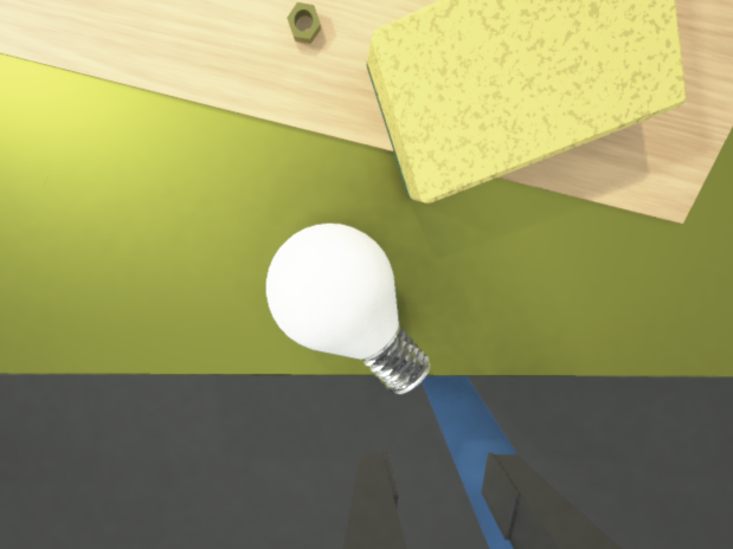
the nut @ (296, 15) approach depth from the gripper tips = 10.6 cm.
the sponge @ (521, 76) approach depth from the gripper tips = 6.9 cm.
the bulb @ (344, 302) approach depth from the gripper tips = 5.2 cm.
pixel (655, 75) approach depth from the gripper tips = 6.7 cm.
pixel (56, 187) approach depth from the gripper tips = 11.8 cm.
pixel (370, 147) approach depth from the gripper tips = 11.0 cm.
